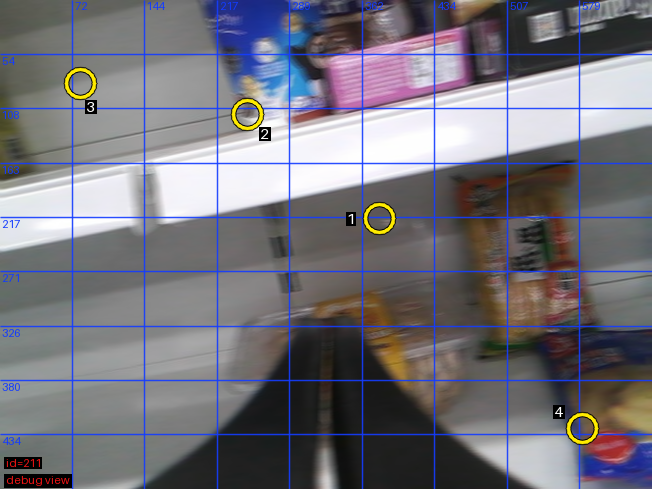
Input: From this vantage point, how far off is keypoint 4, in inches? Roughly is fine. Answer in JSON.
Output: {"result_in": 16}
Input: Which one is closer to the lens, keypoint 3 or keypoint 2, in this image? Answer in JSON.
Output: {"result": "keypoint 2"}
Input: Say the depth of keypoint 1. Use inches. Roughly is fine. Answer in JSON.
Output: {"result_in": 25}
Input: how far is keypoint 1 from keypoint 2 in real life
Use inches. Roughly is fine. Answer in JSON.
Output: {"result_in": 12}
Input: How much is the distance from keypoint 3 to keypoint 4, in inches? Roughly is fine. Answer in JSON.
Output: {"result_in": 25}
